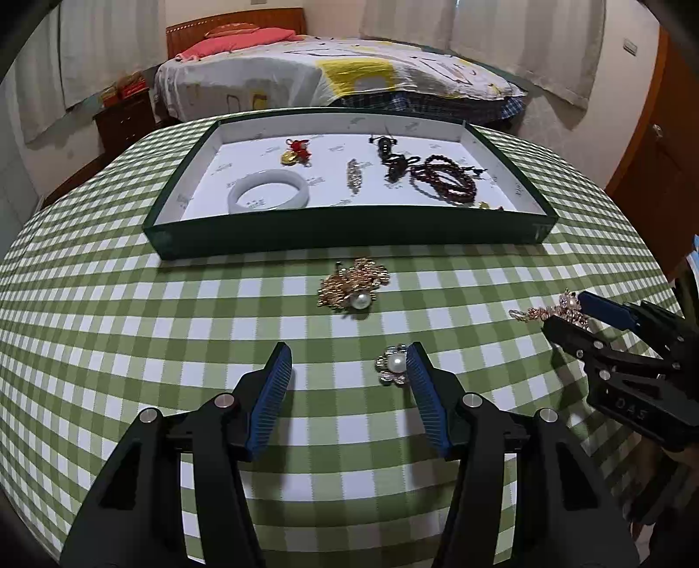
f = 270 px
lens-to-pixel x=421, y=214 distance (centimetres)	16.4
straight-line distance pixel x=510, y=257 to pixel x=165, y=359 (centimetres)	25.5
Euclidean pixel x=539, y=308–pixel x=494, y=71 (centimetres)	166.7
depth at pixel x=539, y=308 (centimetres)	16.2
